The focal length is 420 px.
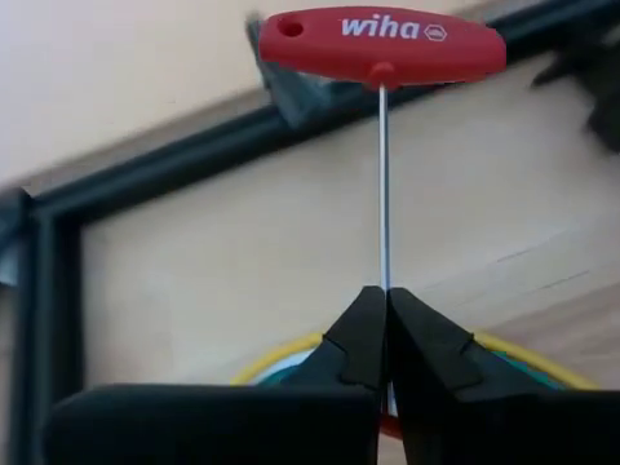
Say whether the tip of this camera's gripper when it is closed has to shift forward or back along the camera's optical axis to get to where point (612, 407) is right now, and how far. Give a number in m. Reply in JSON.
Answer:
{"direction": "back", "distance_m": 0.076}

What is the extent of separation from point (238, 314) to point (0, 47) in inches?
12.07

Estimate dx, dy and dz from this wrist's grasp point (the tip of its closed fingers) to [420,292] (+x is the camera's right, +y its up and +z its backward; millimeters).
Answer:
(25, -4, -57)

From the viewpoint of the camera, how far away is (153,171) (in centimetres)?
21.0

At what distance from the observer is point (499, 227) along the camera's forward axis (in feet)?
0.549

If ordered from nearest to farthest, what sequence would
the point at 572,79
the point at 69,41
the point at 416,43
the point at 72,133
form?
the point at 416,43 < the point at 572,79 < the point at 72,133 < the point at 69,41

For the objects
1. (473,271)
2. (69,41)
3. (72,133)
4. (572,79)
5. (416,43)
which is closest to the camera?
(416,43)

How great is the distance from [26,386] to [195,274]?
0.252 ft

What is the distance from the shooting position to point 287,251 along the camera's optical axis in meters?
0.189

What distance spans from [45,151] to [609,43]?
0.310m

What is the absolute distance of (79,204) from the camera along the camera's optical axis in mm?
215

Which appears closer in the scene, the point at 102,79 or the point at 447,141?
the point at 447,141

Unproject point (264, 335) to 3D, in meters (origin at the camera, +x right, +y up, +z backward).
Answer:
(-0.019, -0.043, -0.175)

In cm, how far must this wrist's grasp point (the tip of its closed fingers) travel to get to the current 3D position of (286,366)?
7.3

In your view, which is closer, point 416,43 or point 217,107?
point 416,43

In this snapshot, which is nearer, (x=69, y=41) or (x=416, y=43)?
(x=416, y=43)

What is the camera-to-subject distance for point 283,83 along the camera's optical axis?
20.2 centimetres

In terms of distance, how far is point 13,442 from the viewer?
16.6cm

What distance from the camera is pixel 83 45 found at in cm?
30.5

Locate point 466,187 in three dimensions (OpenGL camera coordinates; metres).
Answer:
(0.069, 0.020, -0.179)

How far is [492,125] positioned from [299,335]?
0.129m

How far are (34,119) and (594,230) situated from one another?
0.326 m

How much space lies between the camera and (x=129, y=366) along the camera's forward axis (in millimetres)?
186

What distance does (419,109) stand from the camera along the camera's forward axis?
0.666ft

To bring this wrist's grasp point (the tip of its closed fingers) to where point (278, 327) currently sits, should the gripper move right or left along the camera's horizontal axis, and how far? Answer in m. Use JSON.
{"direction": "left", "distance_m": 0.032}

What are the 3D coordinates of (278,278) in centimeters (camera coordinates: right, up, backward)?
(-1.3, -2.0, -18.5)

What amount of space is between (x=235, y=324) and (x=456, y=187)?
0.113 m
